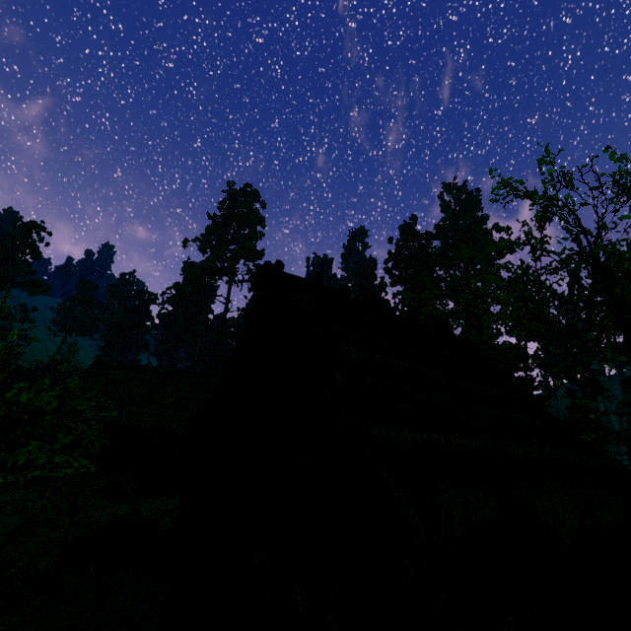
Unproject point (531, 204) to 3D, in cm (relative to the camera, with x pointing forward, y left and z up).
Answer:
(827, -567, 291)

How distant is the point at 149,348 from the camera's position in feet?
261

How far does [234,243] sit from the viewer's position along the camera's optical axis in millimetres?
65000

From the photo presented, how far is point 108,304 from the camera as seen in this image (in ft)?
232

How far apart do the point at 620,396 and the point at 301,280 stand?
324 feet

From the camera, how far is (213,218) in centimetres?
6756

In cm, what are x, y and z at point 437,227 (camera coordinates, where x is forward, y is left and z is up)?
(6334, -2445, 1772)

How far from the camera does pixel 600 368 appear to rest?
10516 millimetres

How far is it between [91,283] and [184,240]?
22.0 m

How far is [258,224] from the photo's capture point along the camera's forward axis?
222 feet

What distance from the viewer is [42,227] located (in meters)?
60.1

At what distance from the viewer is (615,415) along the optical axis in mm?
9969

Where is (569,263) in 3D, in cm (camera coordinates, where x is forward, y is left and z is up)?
(909, -731, 149)

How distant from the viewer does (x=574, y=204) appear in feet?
40.4
